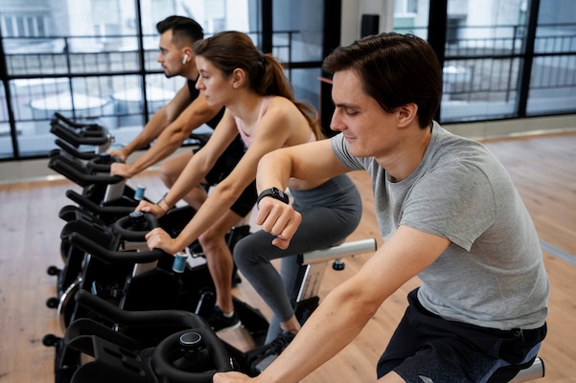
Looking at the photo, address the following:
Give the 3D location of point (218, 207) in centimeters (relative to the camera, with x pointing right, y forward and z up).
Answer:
(-24, 209, -5)

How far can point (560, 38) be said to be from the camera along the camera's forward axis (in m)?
7.07

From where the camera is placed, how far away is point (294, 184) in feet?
7.84

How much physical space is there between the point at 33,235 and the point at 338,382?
2619mm

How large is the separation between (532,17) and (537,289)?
612cm

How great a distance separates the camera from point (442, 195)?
124cm

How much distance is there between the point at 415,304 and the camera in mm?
1646

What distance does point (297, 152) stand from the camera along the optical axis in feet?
5.90

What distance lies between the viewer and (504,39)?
683 cm

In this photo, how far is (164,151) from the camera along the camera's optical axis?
3.01m

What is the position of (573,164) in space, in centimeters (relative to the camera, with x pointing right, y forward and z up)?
(274, 580, 26)

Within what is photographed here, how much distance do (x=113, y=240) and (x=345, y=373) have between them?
1159mm

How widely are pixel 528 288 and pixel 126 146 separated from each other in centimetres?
248

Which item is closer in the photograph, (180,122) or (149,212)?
(149,212)

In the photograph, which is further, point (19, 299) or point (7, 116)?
point (7, 116)

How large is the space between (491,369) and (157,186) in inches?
162

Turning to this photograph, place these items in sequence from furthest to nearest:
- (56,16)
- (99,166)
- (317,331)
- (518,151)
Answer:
(518,151), (56,16), (99,166), (317,331)

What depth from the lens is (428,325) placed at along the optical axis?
1539 mm

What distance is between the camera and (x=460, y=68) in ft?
22.3

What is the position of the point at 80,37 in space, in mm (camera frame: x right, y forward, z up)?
(-1860, 5385, 1375)

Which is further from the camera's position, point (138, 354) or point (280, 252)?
point (280, 252)

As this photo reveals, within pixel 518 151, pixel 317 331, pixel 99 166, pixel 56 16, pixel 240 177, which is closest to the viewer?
pixel 317 331

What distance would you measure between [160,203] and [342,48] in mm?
1314
